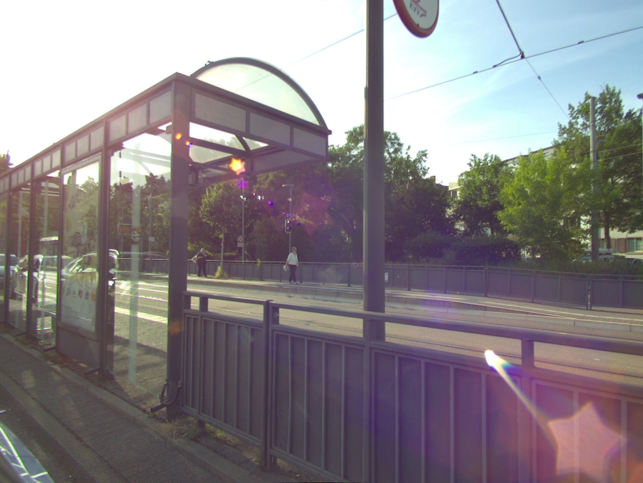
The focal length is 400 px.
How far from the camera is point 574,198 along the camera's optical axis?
2324cm

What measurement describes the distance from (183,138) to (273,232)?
29.3 meters

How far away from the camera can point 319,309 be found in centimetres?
1173

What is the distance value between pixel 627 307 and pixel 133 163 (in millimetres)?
12257

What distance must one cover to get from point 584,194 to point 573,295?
15407 mm

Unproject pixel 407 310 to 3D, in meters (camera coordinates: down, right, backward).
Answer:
(1.92, 2.46, -11.48)

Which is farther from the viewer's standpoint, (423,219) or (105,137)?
(423,219)

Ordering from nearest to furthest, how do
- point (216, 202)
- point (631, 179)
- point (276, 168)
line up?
point (276, 168), point (216, 202), point (631, 179)

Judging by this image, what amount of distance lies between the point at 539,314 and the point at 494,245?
15.1m

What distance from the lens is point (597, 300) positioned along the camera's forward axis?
11041 millimetres

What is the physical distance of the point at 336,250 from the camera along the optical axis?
3263 centimetres

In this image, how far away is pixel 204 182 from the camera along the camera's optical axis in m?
6.07

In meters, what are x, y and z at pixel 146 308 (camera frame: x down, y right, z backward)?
(1.46, -3.91, -8.97)

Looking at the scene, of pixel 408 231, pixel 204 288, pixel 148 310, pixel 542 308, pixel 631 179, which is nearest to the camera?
pixel 148 310

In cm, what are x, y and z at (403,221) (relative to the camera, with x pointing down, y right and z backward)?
(-157, 681, -3307)

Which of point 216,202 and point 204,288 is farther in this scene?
point 216,202

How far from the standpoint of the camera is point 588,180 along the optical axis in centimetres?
2237

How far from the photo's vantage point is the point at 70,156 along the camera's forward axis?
185 inches

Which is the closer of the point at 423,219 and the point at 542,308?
the point at 542,308

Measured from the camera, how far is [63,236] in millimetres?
4805

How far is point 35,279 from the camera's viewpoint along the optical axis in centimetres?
583

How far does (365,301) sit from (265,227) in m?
21.0

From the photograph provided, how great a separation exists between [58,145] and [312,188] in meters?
23.6
